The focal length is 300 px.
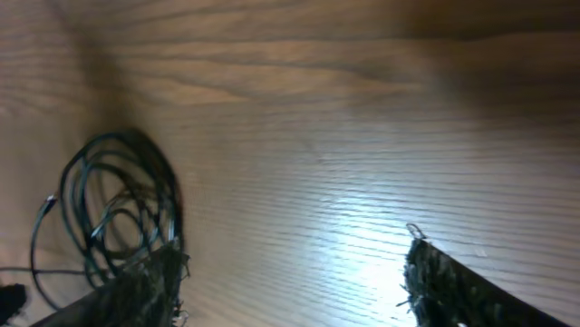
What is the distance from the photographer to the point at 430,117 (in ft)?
0.467

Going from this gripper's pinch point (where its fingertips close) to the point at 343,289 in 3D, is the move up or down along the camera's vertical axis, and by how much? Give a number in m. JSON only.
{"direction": "down", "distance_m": 0.045}

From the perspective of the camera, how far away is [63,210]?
338 millimetres

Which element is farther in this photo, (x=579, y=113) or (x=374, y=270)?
(x=374, y=270)

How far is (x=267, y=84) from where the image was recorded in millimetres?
181

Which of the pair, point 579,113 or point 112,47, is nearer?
point 579,113

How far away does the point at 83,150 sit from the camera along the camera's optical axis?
292 mm

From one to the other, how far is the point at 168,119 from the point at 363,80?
15.2 centimetres

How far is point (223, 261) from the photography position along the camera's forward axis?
0.229 metres

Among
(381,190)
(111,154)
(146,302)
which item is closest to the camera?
(146,302)

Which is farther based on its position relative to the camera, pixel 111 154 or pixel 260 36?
pixel 111 154

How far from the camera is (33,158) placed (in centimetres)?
35.0

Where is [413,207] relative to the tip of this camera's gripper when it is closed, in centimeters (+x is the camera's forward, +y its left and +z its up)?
(6.0, -6.7, 1.1)

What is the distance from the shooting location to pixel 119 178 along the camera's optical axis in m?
0.274

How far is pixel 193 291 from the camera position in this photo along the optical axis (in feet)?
0.834

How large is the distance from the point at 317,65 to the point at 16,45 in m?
0.352

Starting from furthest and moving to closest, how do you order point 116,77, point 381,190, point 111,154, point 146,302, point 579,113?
1. point 111,154
2. point 116,77
3. point 381,190
4. point 579,113
5. point 146,302

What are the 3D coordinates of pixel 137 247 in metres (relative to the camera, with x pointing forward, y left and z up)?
(0.281, 0.144, -0.082)

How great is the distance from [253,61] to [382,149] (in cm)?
9.5

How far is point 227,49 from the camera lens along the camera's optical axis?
0.623ft

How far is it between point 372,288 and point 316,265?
0.119 ft

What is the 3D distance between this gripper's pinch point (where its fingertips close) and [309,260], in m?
0.102

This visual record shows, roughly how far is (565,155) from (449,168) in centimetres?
4.3

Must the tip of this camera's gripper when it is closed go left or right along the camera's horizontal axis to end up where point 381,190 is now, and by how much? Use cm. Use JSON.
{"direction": "right", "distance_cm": 5.1}

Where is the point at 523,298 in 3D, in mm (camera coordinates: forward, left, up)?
(138, -112, -65)

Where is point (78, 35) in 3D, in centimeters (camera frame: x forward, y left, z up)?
(26.1, 18.7, 11.3)

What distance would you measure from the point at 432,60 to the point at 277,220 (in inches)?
5.08
